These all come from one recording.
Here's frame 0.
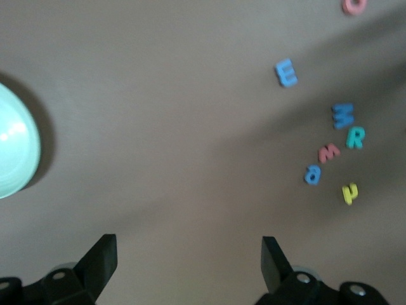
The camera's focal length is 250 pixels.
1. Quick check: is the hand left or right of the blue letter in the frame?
left
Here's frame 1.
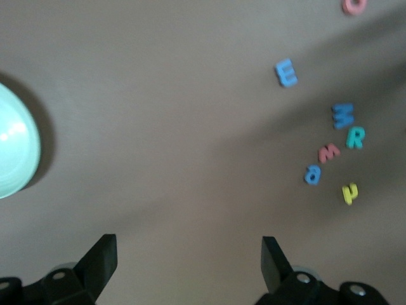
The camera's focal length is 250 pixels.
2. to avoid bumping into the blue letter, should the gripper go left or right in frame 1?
left
